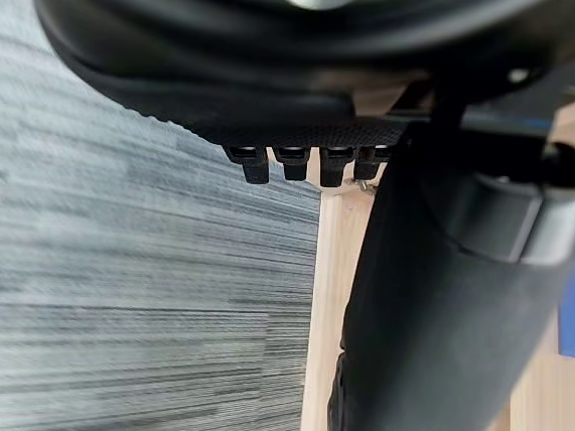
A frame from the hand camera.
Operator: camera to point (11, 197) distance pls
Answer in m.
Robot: Maybe 0.504 m.
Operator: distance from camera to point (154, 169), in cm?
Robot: Somewhere near 62.0 cm.
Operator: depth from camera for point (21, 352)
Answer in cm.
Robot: About 48.0 cm.
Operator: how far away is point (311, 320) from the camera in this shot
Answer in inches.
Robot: Point (311, 320) sits about 30.1 in away.
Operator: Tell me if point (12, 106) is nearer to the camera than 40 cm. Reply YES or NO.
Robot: NO
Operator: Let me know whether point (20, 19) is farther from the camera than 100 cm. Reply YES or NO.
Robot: NO
